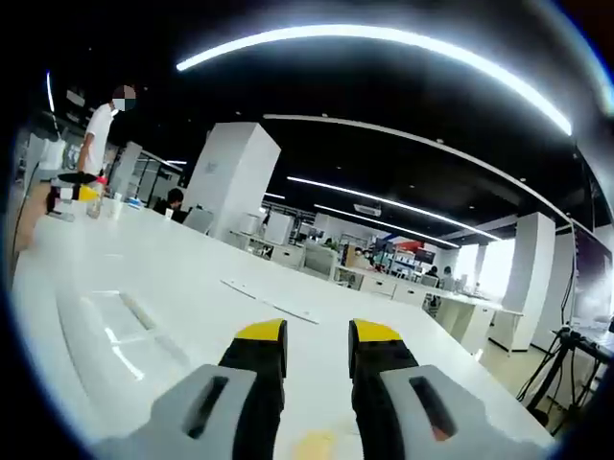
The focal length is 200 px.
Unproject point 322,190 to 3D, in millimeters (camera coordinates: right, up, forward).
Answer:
(127, 1097, 5056)

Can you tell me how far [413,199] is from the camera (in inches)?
173.72

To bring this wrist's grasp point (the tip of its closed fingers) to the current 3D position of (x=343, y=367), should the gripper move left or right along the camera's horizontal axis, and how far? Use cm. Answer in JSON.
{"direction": "right", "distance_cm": 3.2}

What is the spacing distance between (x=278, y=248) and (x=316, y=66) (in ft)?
7.829

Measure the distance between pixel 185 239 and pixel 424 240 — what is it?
17.518 ft

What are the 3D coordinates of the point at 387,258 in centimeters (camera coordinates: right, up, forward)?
(168.8, -60.5, 472.7)

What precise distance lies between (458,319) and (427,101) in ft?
9.864

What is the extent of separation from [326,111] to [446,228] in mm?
4296

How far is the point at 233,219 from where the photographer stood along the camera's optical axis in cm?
323.3

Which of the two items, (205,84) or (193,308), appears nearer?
(193,308)

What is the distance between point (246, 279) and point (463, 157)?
10.348 feet

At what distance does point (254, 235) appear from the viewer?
2.819 m

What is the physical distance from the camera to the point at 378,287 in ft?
7.534

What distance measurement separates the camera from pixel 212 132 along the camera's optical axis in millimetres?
3254

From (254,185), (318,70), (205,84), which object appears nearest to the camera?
(318,70)

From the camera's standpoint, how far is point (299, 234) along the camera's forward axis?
512.0cm

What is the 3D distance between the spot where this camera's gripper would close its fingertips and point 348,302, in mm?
667

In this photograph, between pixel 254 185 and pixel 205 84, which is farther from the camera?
pixel 254 185

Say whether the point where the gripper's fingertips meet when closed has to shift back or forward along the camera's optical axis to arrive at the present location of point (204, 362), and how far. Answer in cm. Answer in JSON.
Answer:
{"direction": "forward", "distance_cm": 5.7}

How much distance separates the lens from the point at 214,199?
9.768ft

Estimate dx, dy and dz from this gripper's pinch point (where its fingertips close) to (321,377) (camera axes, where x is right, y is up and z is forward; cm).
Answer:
(-0.6, -15.3, 11.3)

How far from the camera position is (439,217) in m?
4.511

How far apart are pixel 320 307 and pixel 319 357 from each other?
0.973 ft

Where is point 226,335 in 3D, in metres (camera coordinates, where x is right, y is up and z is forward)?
(-0.145, -0.164, 0.270)

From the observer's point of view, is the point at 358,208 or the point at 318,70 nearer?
the point at 318,70

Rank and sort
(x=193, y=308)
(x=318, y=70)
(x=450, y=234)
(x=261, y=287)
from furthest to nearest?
(x=450, y=234)
(x=318, y=70)
(x=261, y=287)
(x=193, y=308)

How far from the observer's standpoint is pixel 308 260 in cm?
246.4
